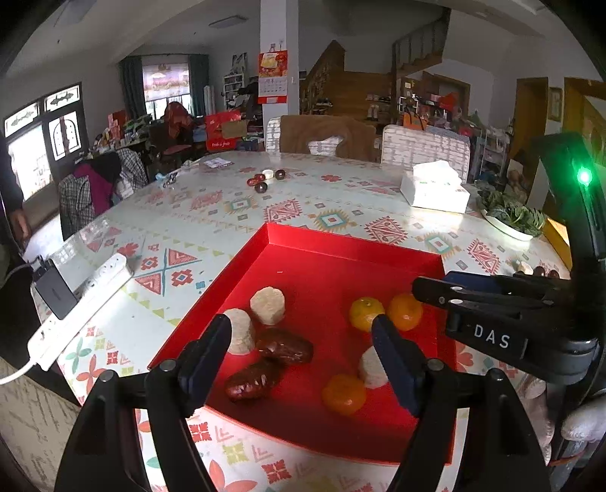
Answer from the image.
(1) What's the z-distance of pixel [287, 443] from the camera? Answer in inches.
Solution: 4.3 inches
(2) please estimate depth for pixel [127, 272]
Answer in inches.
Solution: 10.4 inches
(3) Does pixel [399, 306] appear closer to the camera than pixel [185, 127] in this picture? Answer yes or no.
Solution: yes
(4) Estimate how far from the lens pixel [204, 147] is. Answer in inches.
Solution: 119.4 inches
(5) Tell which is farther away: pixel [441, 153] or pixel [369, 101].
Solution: pixel [369, 101]
